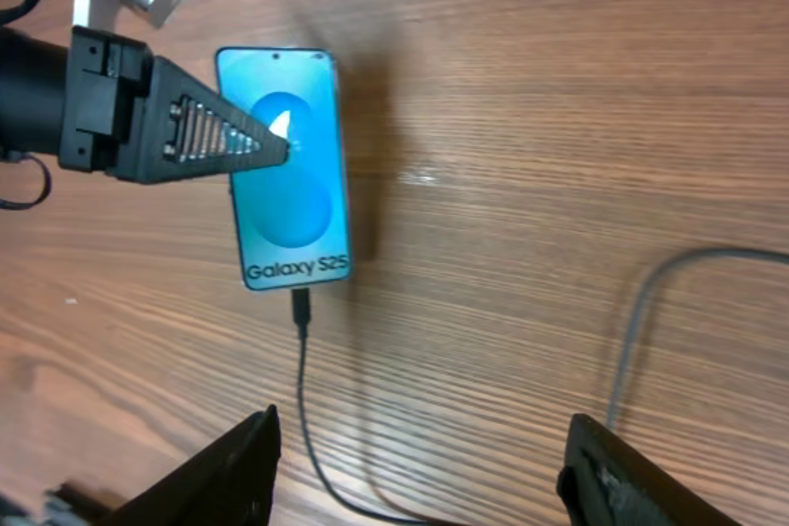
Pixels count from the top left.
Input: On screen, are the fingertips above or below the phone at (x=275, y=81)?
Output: Below
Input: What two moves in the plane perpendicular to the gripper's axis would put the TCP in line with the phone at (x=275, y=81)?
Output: Left by 88 millimetres and up by 52 millimetres
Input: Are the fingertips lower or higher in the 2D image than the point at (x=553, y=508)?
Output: Higher
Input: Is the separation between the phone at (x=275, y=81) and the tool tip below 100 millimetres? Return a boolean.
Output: False
